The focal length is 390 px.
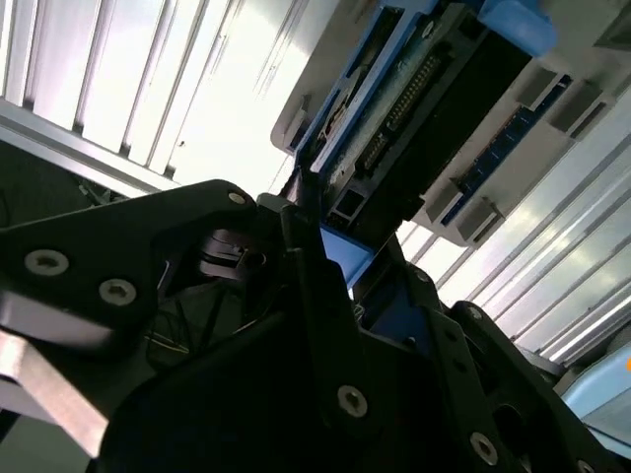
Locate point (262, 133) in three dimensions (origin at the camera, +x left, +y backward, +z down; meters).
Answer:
(0.042, -0.322, -0.083)

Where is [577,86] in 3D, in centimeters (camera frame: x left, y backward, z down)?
(-19.5, -28.6, -11.0)

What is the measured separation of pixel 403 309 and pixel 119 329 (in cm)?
7.6

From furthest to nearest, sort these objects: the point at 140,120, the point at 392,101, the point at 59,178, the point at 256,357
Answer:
the point at 59,178 > the point at 140,120 > the point at 392,101 > the point at 256,357

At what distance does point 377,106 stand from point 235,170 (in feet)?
0.766

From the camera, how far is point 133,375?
6.4 centimetres

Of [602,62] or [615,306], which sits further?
[615,306]

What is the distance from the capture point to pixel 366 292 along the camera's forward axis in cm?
13.4

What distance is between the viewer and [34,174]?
4.054 ft

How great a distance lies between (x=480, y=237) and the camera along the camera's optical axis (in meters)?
0.334

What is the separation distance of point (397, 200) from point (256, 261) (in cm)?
4.6

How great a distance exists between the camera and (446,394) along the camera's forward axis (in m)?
0.075

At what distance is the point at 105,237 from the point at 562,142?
347 millimetres

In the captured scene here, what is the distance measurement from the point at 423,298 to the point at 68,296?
8.7 centimetres

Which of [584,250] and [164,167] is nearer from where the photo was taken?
[164,167]

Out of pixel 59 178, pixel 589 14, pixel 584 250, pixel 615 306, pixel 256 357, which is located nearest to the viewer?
pixel 256 357

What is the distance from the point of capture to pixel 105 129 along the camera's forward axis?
12.75 inches

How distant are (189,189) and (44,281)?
45 mm

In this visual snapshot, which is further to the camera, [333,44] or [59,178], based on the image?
[59,178]

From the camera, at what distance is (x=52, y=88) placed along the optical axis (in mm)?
308

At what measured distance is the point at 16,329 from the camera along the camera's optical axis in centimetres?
6.1

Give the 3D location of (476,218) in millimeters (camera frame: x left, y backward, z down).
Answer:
(-140, -336, -14)

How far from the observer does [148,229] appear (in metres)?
0.082
